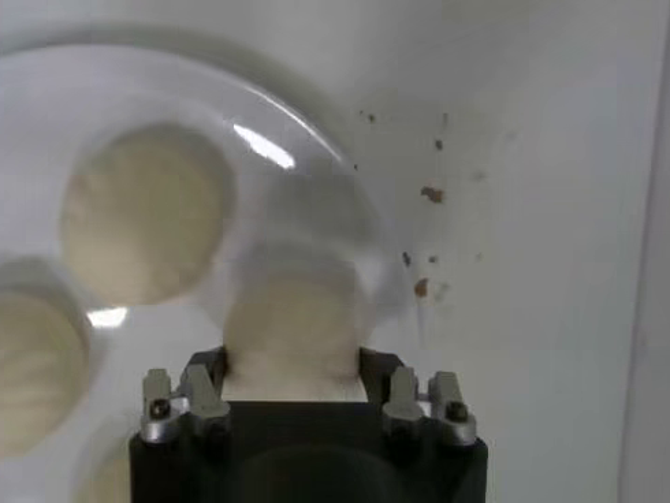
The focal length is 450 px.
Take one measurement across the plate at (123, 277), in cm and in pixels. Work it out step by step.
Physical size ≈ 22.7 cm
Edges: (123, 47), (123, 438)
Size in pixels = 438 − 47 = 391 px
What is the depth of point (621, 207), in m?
0.312
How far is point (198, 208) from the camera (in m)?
0.251
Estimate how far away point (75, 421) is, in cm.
26.3
